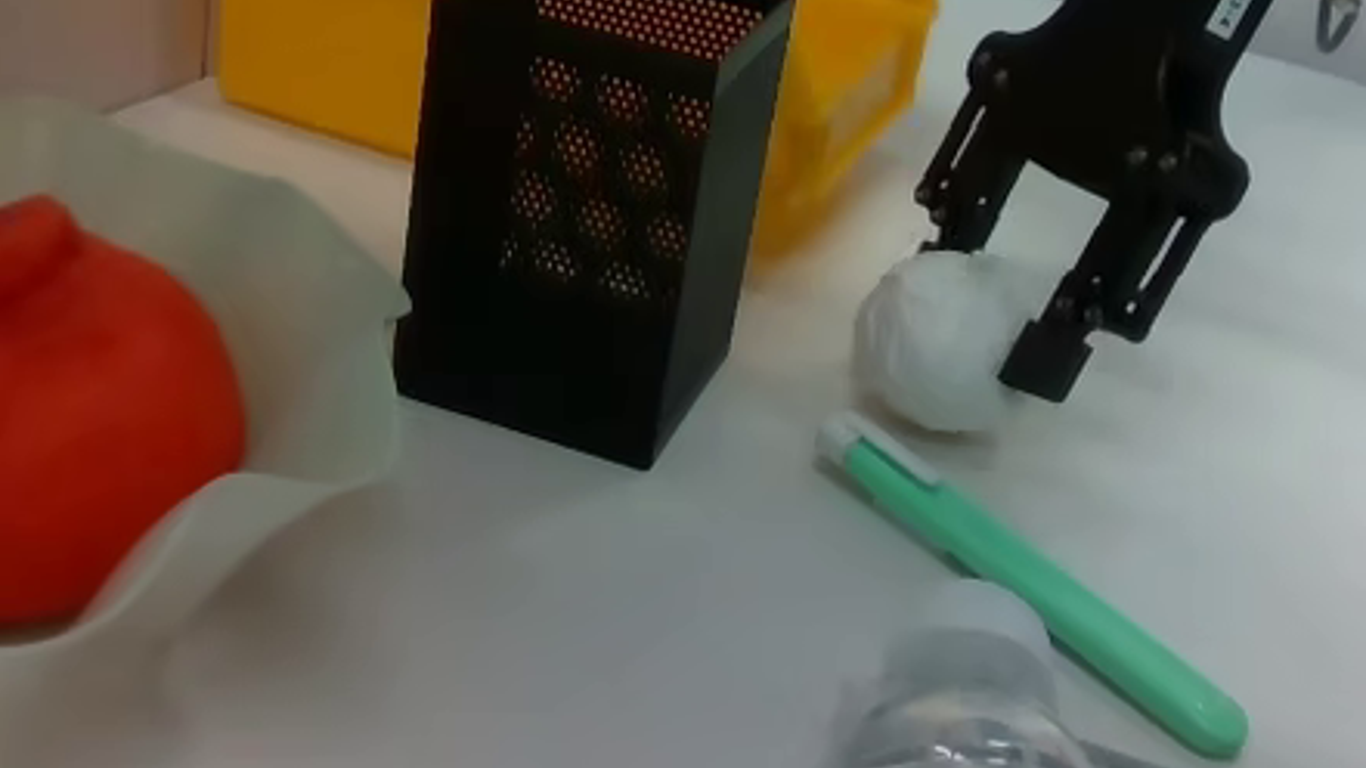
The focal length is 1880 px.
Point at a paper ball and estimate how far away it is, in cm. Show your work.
Pixel: (943, 329)
Edges: (920, 427), (969, 254)
Span in pixels = √((969 - 920)² + (427 - 254)²) = 180 px
Physical span ≈ 4.8 cm
Distance from the camera = focal length × physical span / span in pixels = 1880 × 4.8 / 180 = 50.1 cm
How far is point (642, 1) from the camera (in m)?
0.504
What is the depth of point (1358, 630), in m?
0.461
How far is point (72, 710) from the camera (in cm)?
36.3
